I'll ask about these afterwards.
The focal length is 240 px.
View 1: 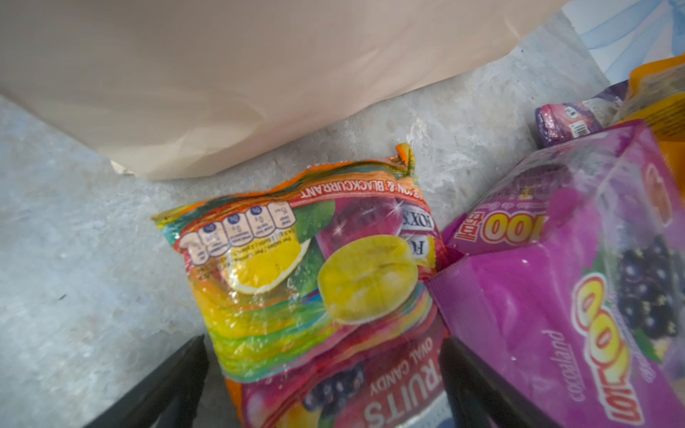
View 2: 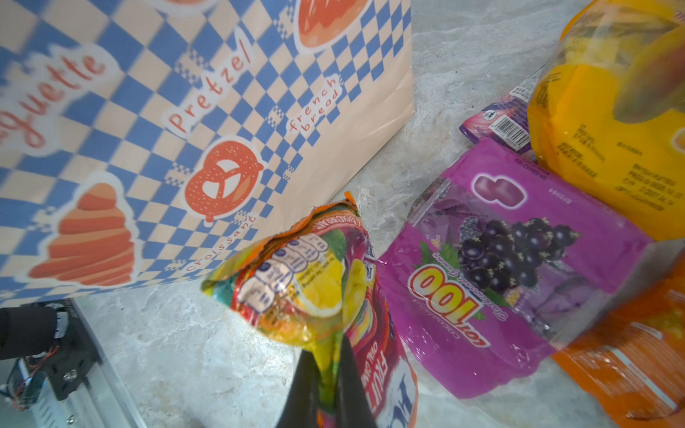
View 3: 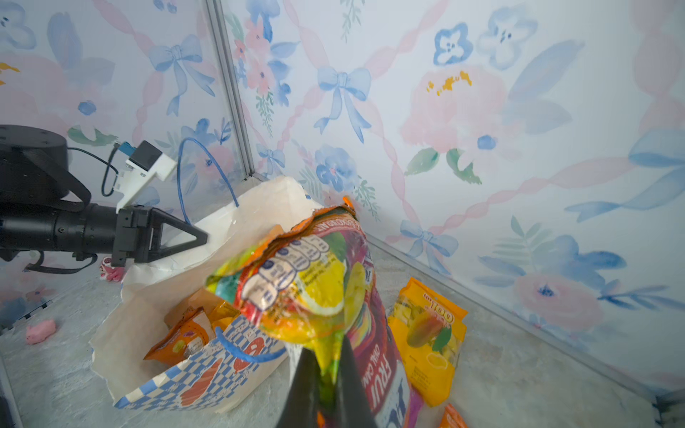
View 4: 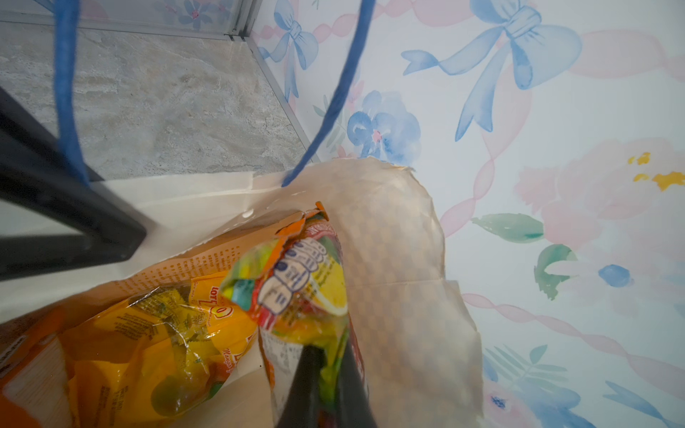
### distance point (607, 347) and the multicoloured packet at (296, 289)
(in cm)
51.6 centimetres.

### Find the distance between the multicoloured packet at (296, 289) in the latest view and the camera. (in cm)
7.7 centimetres.

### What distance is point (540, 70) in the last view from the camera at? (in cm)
29.3 centimetres.

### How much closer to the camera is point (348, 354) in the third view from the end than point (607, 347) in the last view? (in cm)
26.2 centimetres.

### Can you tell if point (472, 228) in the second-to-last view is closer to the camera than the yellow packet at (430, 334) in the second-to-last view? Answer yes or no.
No.

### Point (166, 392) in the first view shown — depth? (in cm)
6.7 centimetres.

